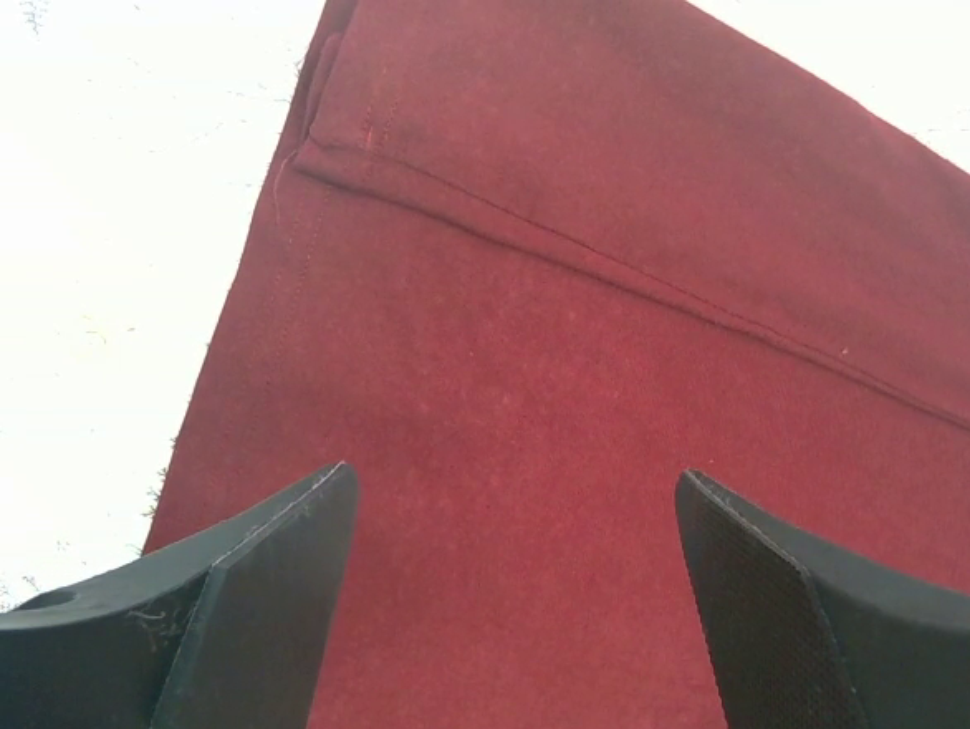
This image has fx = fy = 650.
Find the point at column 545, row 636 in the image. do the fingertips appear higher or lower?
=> Higher
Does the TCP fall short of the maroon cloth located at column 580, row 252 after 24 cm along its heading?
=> No
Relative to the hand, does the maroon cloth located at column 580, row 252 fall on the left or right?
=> right
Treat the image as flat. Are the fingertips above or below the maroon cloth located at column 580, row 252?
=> Below
